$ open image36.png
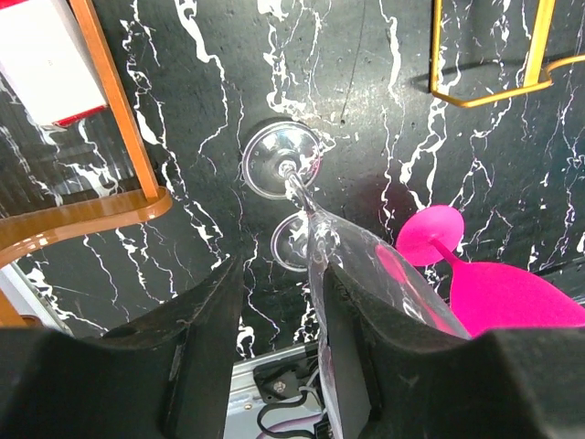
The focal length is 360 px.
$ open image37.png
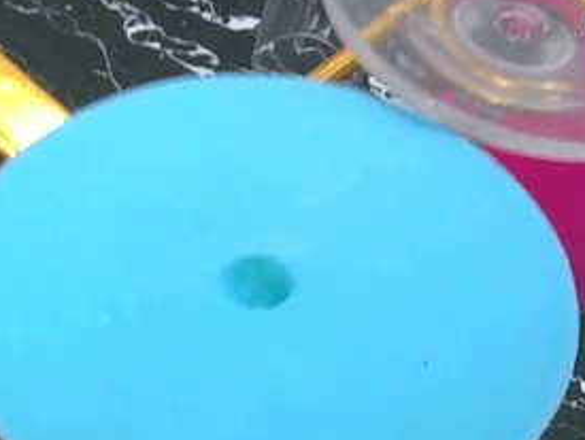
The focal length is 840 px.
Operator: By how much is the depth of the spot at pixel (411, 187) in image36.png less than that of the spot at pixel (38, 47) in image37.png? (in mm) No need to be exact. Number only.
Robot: 255
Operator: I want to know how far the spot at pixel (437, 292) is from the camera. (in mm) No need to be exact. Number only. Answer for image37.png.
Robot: 97
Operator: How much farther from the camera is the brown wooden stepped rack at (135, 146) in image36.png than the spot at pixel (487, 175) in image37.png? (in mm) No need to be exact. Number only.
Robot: 133
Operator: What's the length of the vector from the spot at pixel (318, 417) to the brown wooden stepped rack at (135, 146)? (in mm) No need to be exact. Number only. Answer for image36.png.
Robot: 326
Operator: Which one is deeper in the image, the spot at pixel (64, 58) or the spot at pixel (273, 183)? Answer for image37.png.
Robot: spot at pixel (64, 58)
